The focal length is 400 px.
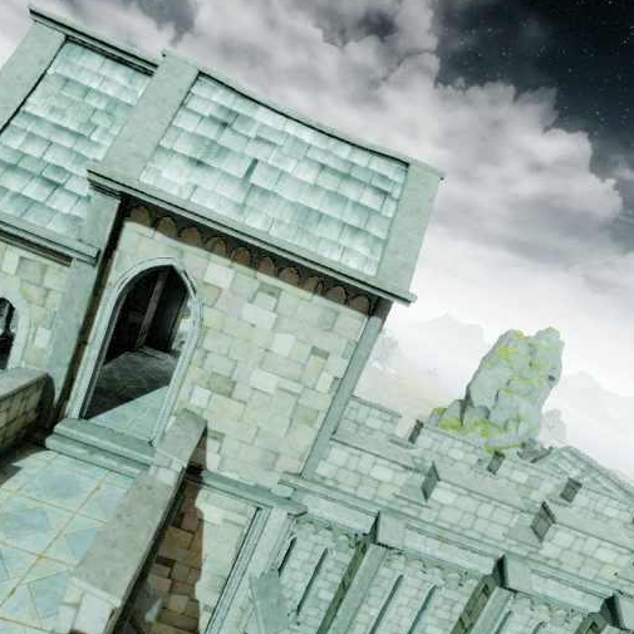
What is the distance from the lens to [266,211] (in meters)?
8.18

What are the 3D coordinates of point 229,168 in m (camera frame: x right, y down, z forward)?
(-1.83, -3.04, 8.27)

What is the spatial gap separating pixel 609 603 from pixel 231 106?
15.3 metres

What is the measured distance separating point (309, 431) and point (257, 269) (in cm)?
396

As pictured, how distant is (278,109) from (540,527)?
39.7ft

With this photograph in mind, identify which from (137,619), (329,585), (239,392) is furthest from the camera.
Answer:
(329,585)

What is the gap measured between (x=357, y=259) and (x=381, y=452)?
4692 millimetres

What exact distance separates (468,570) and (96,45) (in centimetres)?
1584

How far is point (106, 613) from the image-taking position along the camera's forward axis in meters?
4.34

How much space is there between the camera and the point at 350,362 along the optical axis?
9.16m

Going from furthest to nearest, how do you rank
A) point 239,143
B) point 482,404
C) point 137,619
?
1. point 482,404
2. point 239,143
3. point 137,619

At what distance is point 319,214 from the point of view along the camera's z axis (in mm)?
8480

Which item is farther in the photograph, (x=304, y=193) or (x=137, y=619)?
(x=304, y=193)

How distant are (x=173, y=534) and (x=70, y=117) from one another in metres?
10.1

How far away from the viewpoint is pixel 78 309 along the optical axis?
8.23 meters

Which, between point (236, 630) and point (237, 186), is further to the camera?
point (236, 630)

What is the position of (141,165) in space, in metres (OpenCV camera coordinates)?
(-3.45, -2.97, 7.77)

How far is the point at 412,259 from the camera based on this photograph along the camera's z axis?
8.62 meters

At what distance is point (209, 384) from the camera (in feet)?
29.7

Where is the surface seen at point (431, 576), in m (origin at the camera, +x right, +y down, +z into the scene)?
(2.97, 6.81, 10.51)

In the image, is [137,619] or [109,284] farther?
[109,284]

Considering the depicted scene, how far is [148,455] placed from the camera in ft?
28.9

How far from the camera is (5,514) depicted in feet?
21.1
